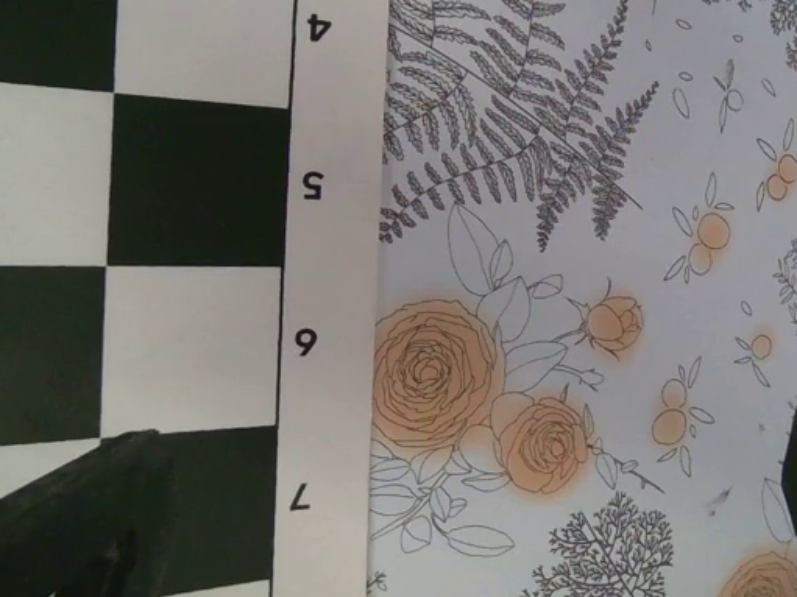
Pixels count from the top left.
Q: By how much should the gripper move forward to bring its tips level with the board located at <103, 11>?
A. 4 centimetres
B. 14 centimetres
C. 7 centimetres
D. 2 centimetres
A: C. 7 centimetres
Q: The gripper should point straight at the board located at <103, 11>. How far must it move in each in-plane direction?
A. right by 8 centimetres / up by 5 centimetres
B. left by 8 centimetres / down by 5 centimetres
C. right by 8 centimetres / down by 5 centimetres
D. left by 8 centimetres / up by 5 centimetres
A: D. left by 8 centimetres / up by 5 centimetres
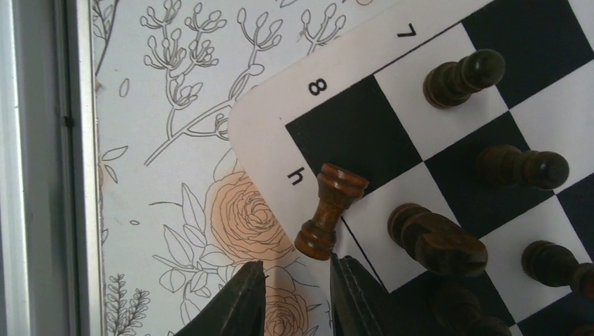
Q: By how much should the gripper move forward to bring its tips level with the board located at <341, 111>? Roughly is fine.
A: 4 centimetres
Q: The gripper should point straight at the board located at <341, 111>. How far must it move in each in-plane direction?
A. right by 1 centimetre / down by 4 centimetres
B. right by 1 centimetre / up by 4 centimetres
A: B. right by 1 centimetre / up by 4 centimetres
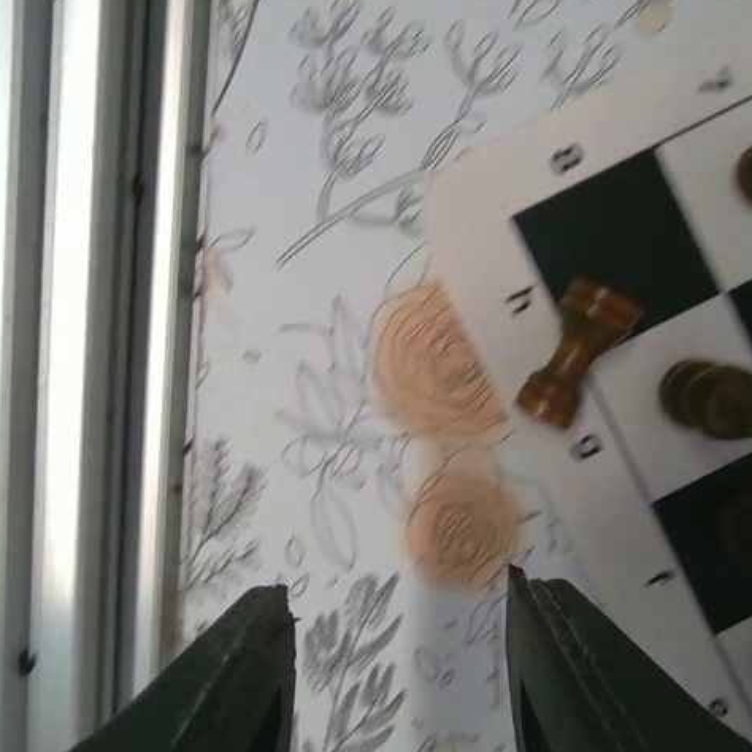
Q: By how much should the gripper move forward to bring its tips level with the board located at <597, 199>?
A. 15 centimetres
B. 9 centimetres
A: B. 9 centimetres
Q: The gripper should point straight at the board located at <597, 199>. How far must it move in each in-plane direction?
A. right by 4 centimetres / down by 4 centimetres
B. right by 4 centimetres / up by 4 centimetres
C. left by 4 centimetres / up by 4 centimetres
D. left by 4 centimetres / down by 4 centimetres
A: B. right by 4 centimetres / up by 4 centimetres
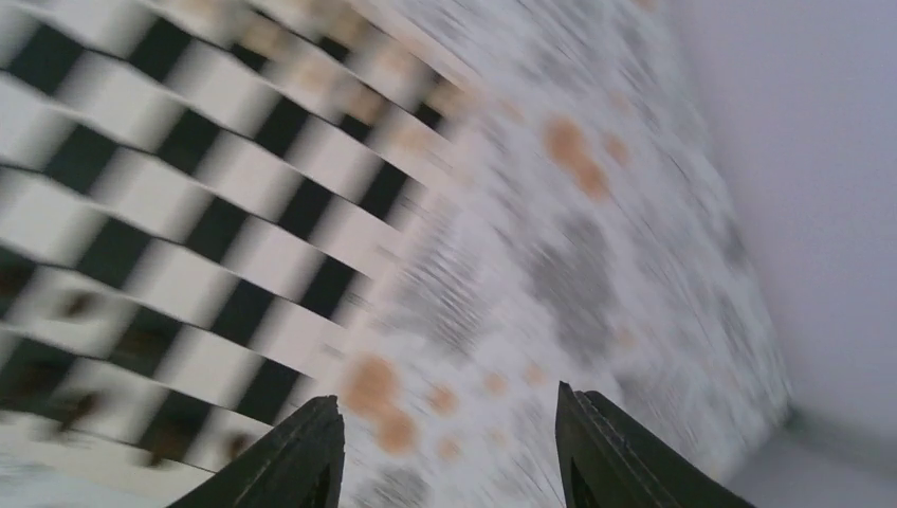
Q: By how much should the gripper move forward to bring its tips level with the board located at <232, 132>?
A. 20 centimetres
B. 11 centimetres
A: A. 20 centimetres
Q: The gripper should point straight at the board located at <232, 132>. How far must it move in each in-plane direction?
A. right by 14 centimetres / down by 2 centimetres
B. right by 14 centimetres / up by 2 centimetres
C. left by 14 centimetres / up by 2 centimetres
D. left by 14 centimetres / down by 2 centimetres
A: C. left by 14 centimetres / up by 2 centimetres
